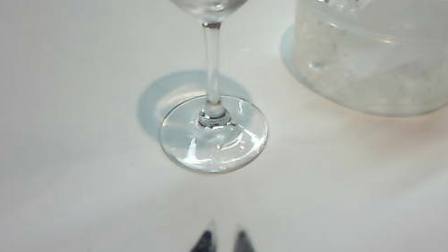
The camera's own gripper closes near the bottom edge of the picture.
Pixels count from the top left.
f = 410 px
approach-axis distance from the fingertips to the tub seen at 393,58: 0.184 m
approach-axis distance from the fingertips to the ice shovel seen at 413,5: 0.263 m
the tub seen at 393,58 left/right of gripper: Right
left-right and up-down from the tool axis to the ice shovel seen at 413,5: Right 0.129 m, then down 0.030 m
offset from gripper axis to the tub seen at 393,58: Right 0.093 m, then down 0.040 m
